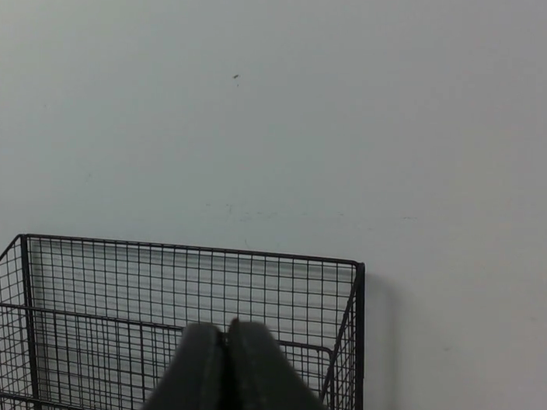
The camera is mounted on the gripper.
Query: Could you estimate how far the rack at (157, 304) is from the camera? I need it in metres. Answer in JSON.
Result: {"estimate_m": 0.701}
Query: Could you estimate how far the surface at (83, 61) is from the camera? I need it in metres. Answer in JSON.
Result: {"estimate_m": 0.673}
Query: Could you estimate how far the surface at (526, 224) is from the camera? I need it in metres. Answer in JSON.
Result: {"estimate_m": 0.586}
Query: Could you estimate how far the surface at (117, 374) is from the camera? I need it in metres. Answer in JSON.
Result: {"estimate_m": 0.731}
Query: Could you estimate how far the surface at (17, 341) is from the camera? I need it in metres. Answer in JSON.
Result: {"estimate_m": 0.759}
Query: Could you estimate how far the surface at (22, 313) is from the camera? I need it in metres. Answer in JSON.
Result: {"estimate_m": 0.749}
